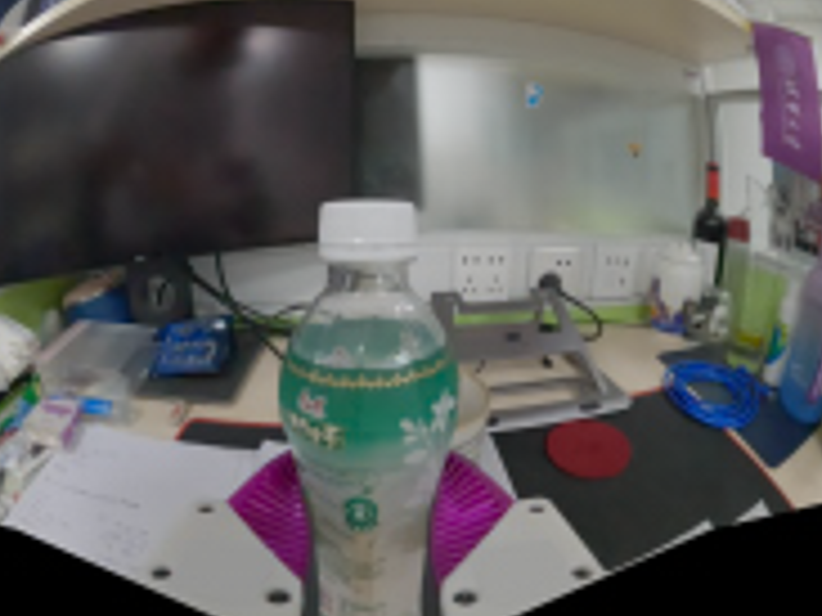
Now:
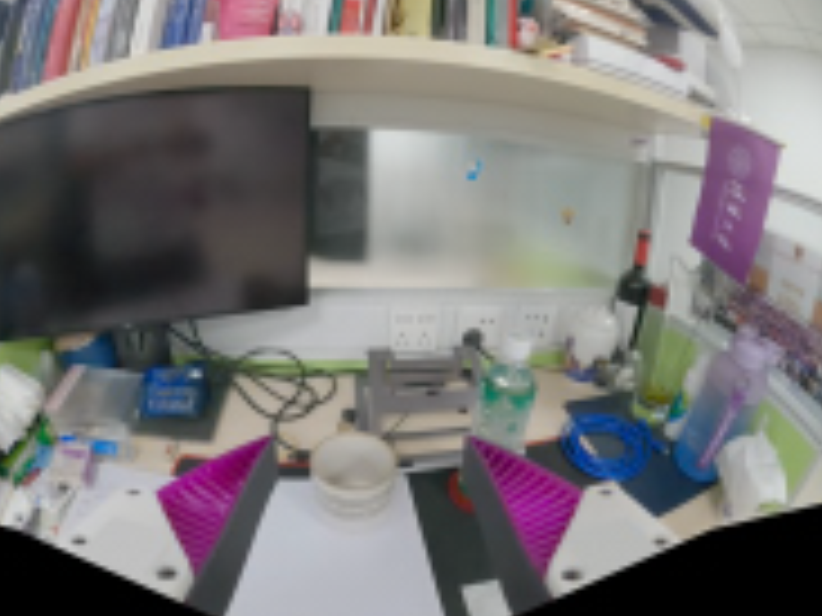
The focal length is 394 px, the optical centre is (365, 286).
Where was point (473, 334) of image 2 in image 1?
[550, 278]
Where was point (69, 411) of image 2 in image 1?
[61, 364]
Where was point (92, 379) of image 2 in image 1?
[95, 334]
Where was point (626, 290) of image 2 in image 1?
[703, 228]
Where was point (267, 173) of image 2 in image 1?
[308, 82]
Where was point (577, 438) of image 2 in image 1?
[681, 387]
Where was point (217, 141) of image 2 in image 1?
[253, 49]
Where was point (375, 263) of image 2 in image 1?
[433, 197]
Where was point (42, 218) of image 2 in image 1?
[55, 140]
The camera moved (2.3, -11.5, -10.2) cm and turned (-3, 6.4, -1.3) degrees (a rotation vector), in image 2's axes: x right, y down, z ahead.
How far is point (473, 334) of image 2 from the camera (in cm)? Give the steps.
In image 1: (550, 278)
Lens distortion: too large to triangulate
Depth by eye ≈ 64.5 cm
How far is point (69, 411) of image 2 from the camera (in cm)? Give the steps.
In image 1: (61, 364)
Lens distortion: too large to triangulate
Depth by eye ≈ 42.1 cm
